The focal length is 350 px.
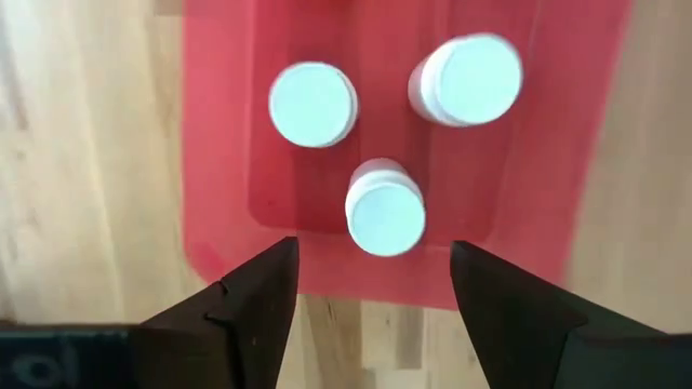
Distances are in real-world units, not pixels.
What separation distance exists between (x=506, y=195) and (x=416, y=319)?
0.335ft

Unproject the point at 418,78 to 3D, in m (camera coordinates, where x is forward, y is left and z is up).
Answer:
(0.175, -0.035, 0.060)

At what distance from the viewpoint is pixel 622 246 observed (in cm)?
21.9

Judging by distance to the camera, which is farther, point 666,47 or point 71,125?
point 71,125

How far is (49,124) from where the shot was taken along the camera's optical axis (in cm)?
22.9

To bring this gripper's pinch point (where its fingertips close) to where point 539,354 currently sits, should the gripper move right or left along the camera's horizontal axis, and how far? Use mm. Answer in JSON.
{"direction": "right", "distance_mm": 28}

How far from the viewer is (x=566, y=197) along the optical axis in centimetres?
21.5

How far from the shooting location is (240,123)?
0.219 m

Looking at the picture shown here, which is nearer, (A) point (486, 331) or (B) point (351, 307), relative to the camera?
(A) point (486, 331)

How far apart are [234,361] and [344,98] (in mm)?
110

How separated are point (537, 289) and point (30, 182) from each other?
0.310m

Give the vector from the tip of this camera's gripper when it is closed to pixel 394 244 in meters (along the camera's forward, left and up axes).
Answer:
(0.056, -0.011, -0.003)

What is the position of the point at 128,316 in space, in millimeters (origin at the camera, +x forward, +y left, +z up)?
(261, 166, -89)

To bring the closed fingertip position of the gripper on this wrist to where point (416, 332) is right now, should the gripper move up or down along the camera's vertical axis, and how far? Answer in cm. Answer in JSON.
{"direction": "down", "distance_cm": 7.4}

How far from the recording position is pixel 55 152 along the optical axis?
0.765 ft

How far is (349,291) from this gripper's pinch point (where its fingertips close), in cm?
13.7

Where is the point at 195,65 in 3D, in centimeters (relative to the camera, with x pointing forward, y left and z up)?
(21.4, 9.4, 8.2)

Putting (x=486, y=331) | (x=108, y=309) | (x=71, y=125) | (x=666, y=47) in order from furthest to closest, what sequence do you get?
(x=108, y=309) → (x=71, y=125) → (x=666, y=47) → (x=486, y=331)

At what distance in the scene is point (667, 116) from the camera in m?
0.201

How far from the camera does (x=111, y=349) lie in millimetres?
35

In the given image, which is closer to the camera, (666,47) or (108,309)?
(666,47)

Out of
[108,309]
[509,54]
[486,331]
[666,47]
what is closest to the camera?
[486,331]

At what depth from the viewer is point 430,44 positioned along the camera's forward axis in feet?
0.661

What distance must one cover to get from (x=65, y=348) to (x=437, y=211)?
20.6 cm

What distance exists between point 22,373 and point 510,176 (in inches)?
8.85

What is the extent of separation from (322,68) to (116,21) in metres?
0.159

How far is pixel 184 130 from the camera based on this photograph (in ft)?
0.733
